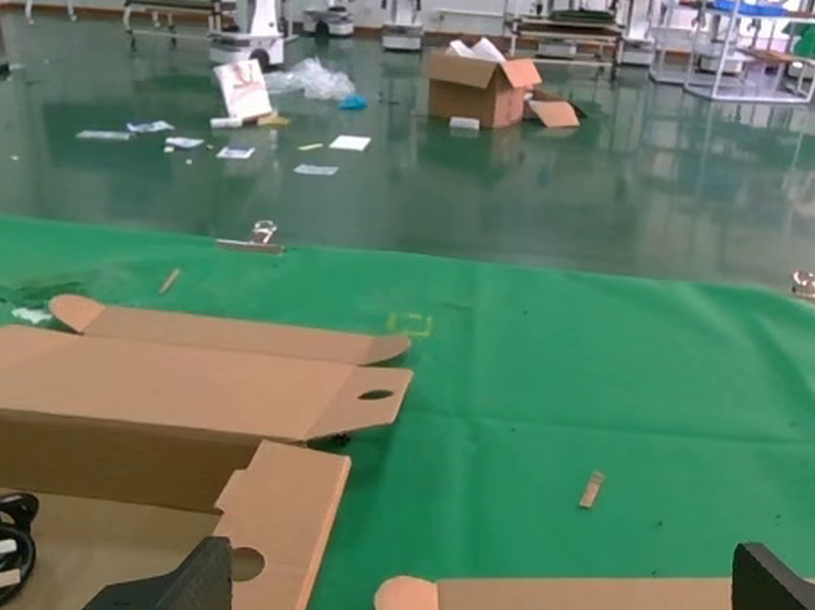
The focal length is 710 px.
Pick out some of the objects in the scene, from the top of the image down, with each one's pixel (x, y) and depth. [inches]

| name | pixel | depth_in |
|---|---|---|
| clear plastic bag | [318, 83] | 181.9 |
| open cardboard box | [492, 94] | 156.6 |
| brown cardboard scrap | [560, 113] | 169.0 |

